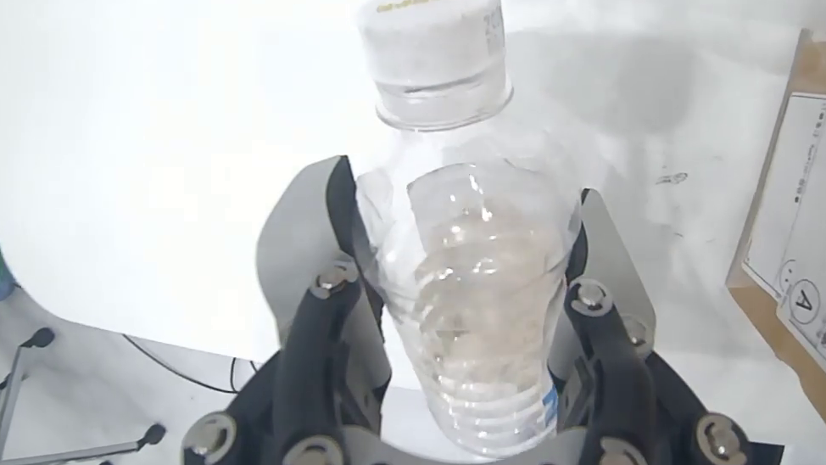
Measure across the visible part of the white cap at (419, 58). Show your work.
Real size ≈ 3.0 cm
Endpoints: (367, 66), (505, 46)
Apparent size = √((505 - 367)² + (66 - 46)²) = 139 px
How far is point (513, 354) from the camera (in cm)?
10.9
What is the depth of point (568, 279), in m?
0.104
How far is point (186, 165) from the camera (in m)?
0.216
